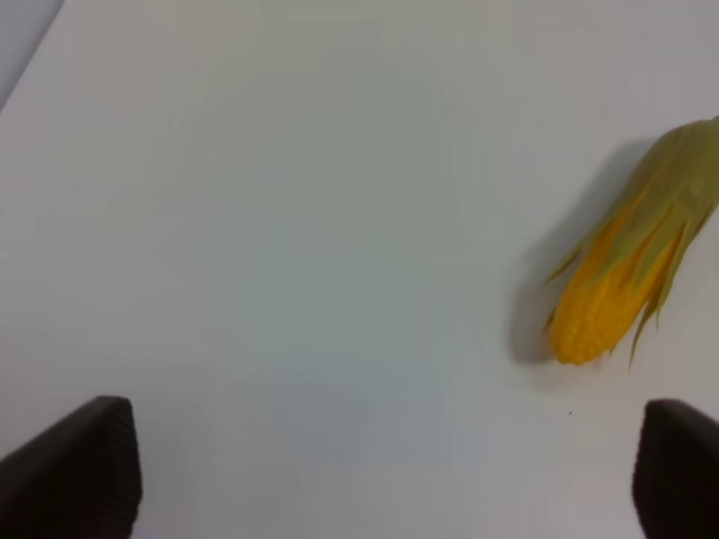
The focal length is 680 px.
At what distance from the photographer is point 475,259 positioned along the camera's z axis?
41.7 centimetres

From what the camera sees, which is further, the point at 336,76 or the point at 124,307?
the point at 336,76

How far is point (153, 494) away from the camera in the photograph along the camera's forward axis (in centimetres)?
34.1

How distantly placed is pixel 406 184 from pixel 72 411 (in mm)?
237

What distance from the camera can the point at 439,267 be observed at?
0.415 metres

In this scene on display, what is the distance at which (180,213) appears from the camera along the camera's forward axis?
43.0 centimetres

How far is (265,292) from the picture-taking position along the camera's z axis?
1.322ft

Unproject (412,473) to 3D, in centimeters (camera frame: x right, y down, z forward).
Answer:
(2.4, 10.3, 35.2)

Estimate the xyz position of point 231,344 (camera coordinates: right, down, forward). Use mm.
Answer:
(-75, 40, 386)

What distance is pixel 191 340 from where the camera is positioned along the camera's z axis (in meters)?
0.386

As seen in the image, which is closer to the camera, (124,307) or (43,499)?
(43,499)

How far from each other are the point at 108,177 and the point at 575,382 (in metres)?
0.314

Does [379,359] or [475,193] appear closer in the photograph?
[379,359]

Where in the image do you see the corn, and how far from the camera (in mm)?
[622, 286], 352 mm

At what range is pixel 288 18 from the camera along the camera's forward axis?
50.4cm

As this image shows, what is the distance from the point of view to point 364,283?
40.8 cm

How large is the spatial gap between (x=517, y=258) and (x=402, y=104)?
5.33 inches

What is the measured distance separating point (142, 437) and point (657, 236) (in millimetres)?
290
